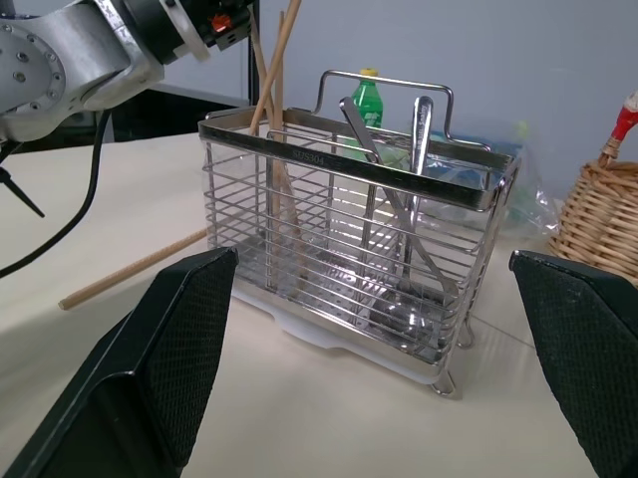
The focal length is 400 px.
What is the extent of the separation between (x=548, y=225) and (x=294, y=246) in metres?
0.305

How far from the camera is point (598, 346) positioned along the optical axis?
0.226 ft

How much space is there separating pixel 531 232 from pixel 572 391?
0.389 meters

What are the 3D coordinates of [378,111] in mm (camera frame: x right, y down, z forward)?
(103, -207, 628)

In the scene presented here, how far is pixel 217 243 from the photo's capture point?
0.313 meters

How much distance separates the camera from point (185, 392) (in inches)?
2.72

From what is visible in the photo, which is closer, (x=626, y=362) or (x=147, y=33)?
(x=626, y=362)

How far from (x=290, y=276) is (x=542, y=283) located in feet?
0.684

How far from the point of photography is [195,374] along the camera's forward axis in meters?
0.073

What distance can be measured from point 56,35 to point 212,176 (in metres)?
0.123

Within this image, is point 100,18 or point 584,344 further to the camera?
point 100,18

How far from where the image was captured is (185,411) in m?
0.069

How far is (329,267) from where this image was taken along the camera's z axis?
264 mm

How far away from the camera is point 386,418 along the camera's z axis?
0.237 meters

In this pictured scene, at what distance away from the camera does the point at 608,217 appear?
0.327 metres

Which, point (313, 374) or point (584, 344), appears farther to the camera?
point (313, 374)

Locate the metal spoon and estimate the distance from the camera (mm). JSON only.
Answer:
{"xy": [422, 150], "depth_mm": 263}

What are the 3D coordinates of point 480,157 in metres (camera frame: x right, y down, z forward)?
(0.106, -0.052, 0.249)
